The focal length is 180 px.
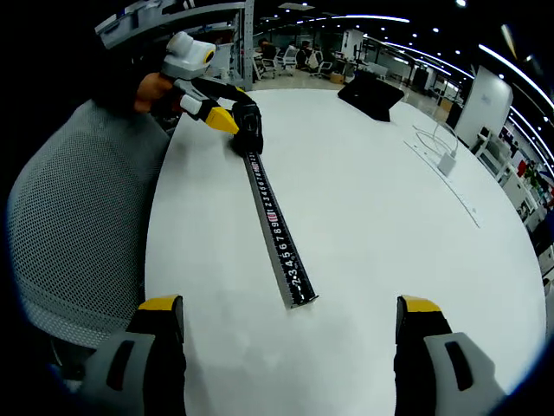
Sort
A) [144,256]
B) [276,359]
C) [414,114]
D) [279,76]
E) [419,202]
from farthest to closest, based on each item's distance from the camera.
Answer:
[279,76]
[414,114]
[419,202]
[144,256]
[276,359]

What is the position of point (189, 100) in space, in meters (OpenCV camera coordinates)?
(-0.135, -0.160, 0.200)

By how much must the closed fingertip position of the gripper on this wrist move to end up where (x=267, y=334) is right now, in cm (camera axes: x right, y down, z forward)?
(-2.0, 5.1, 1.8)

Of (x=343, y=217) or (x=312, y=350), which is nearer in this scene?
(x=312, y=350)

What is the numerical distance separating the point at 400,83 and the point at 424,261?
6.508 m

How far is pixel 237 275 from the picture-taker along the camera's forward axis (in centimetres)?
17.9

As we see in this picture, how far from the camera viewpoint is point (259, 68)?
350.1 centimetres

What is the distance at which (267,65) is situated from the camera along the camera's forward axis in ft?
11.401

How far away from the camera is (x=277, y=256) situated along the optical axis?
0.179 meters

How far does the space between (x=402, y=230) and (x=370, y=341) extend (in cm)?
15.6

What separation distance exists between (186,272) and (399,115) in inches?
32.36

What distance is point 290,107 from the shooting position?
18.13 inches

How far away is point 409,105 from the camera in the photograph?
2.487 ft

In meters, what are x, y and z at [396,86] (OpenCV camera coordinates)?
(3.379, -3.794, 3.754)

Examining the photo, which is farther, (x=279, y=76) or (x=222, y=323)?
(x=279, y=76)

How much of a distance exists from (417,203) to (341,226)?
0.167 m

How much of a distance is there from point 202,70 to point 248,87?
87.4cm

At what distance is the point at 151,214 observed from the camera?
0.218m

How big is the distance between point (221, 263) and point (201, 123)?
38.1 cm

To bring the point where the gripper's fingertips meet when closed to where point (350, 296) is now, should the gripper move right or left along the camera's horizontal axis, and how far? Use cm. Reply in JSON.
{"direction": "right", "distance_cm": 6.4}

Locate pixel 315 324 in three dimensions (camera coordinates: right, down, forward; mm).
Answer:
(30, 107, 151)

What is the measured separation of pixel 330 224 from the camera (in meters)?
0.223

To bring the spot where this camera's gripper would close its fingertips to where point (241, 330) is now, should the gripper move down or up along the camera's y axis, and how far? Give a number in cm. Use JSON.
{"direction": "down", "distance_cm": 4.9}

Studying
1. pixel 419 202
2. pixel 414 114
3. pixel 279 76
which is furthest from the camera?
pixel 279 76

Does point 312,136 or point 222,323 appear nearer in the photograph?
point 222,323

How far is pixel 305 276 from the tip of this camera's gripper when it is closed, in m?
0.042

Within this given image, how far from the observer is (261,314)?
0.511 feet
